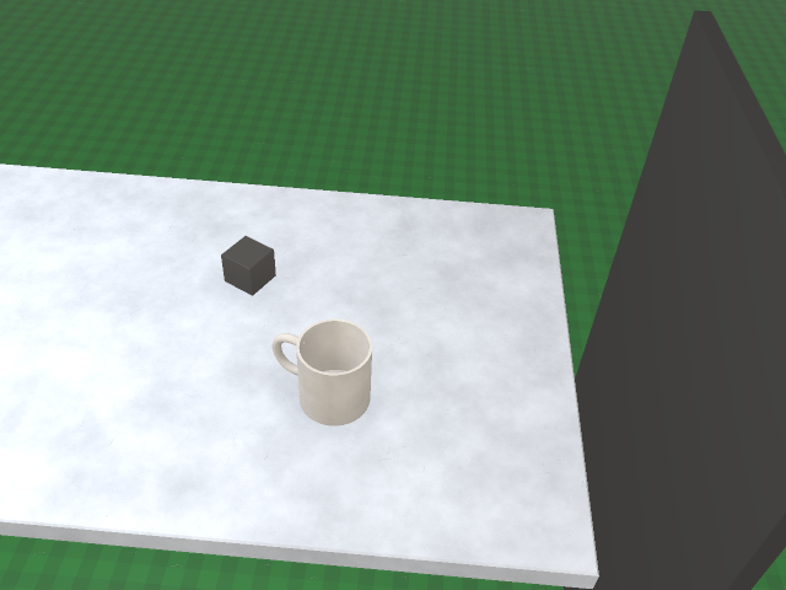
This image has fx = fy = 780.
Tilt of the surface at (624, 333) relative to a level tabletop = 90°
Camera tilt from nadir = 46°
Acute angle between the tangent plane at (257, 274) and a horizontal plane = 90°
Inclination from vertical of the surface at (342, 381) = 0°
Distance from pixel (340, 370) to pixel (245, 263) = 18.2 cm
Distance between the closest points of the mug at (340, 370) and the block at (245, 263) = 12.7 cm
